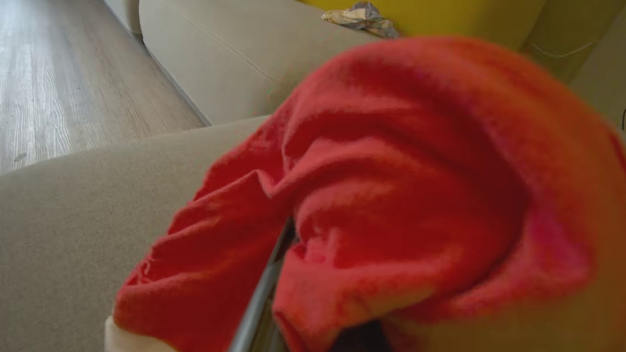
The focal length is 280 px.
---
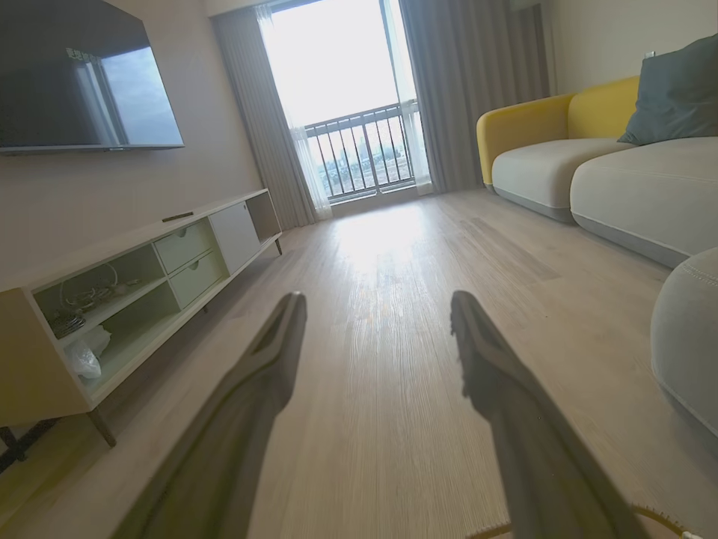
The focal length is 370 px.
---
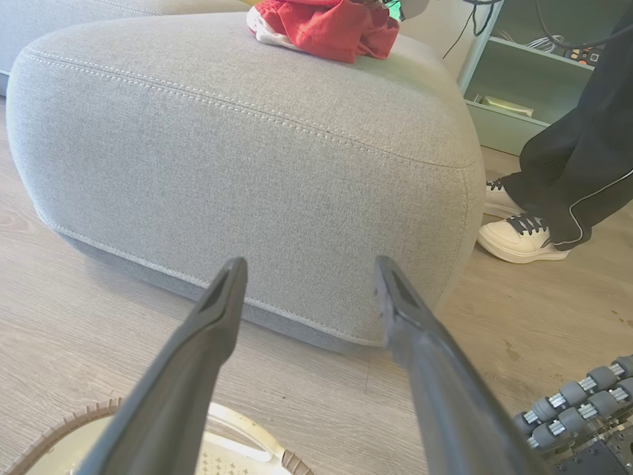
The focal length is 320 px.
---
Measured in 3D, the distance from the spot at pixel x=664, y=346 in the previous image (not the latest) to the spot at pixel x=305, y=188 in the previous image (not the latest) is 3254 millimetres.
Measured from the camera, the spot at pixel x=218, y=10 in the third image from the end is 767 millimetres away.
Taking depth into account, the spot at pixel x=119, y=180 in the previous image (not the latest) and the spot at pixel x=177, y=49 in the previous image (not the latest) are 1325 millimetres apart.
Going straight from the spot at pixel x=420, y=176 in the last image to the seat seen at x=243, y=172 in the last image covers 163 millimetres.
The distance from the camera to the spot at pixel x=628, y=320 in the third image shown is 707 millimetres.
